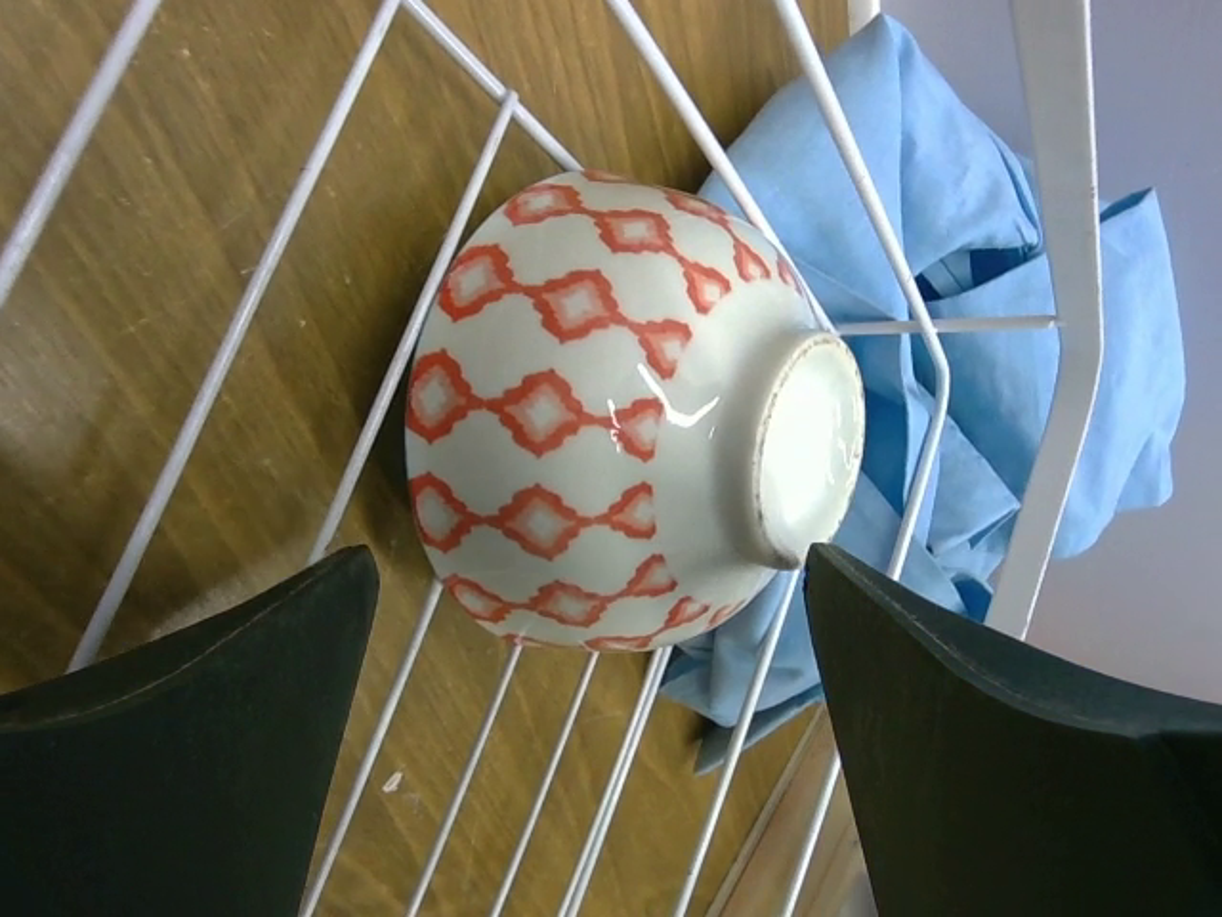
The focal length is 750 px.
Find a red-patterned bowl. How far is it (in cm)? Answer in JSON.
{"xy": [592, 402], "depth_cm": 13.2}
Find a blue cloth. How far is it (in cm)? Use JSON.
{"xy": [993, 287], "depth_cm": 24.8}
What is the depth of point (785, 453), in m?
0.143
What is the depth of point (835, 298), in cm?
22.1
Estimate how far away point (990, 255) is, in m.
0.254
